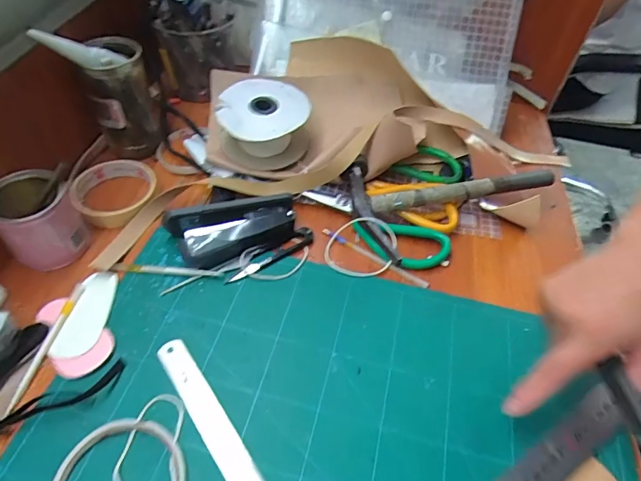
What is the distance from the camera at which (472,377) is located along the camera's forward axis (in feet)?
1.203

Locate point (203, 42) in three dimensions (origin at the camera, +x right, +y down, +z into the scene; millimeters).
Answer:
(-148, -249, 545)

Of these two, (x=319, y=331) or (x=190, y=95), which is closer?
(x=319, y=331)

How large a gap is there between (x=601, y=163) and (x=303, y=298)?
1.672 meters

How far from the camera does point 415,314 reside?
0.402 m

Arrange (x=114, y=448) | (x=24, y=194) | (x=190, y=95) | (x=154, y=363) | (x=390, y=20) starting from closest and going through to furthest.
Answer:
(x=114, y=448)
(x=154, y=363)
(x=24, y=194)
(x=390, y=20)
(x=190, y=95)

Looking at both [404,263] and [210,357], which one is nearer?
[210,357]

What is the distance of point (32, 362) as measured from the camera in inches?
13.88

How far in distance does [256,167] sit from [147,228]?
0.133 metres

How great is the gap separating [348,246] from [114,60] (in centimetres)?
30.8

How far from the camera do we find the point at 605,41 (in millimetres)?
954

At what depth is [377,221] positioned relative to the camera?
440 millimetres

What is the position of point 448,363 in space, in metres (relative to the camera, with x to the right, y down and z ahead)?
(0.110, 0.106, 0.372)

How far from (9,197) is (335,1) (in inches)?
16.77

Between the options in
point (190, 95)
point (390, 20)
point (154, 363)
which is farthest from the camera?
point (190, 95)

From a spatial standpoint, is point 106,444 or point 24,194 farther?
point 24,194

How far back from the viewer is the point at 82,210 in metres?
0.442

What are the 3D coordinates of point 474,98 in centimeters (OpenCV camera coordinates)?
(19.5, -17.9, 54.6)

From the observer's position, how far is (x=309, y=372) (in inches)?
14.30

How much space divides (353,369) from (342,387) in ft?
0.059

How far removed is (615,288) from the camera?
328 millimetres

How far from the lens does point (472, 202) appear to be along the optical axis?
1.628ft

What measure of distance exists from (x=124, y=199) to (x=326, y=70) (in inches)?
11.30
